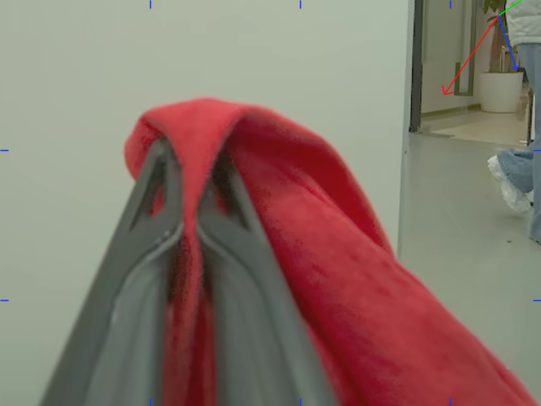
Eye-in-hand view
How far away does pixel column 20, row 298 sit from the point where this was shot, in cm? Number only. 56.7
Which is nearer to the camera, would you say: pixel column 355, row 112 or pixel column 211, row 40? pixel column 211, row 40
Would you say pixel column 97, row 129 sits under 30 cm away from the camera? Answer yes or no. no
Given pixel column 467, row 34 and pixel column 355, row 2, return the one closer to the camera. pixel column 355, row 2
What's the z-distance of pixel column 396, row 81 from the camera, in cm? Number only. 106.3
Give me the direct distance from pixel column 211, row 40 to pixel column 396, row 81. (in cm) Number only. 49.4
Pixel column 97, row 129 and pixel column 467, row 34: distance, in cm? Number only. 443.8
